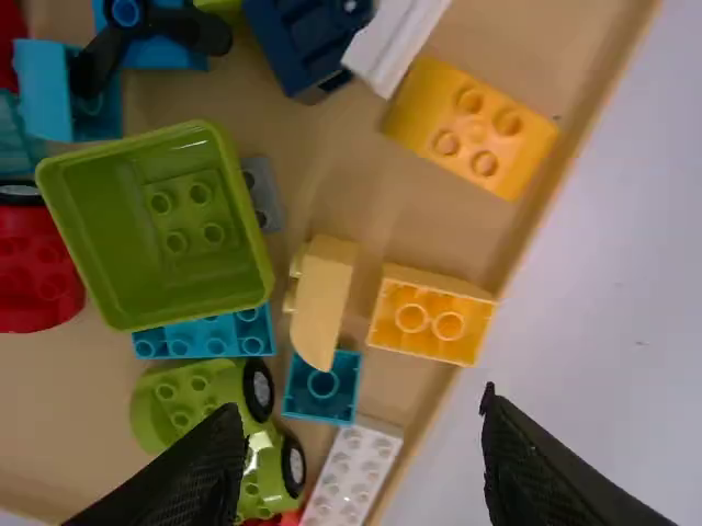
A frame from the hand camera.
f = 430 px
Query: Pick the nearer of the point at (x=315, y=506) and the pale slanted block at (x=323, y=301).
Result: pale slanted block at (x=323, y=301)
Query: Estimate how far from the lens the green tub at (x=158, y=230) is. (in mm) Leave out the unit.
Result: 166
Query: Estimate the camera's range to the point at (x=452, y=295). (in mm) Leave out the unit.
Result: 172
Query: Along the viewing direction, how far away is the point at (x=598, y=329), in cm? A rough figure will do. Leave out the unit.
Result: 20
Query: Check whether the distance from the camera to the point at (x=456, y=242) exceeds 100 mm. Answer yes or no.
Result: yes
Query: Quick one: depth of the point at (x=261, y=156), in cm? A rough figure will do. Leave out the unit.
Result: 17
